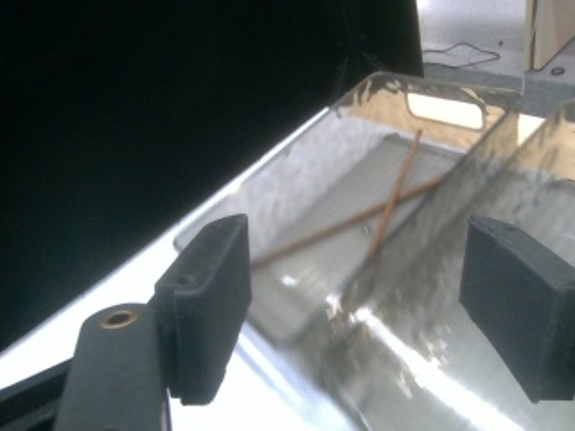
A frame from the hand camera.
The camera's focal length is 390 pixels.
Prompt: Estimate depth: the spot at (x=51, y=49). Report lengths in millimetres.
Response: The camera is separated from the spot at (x=51, y=49) by 810 mm.

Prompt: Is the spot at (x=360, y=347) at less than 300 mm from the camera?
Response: Yes

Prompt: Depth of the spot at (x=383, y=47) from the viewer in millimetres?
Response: The camera depth at the spot at (x=383, y=47) is 1248 mm.

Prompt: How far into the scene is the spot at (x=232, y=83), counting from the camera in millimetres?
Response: The spot at (x=232, y=83) is at a depth of 1086 mm.

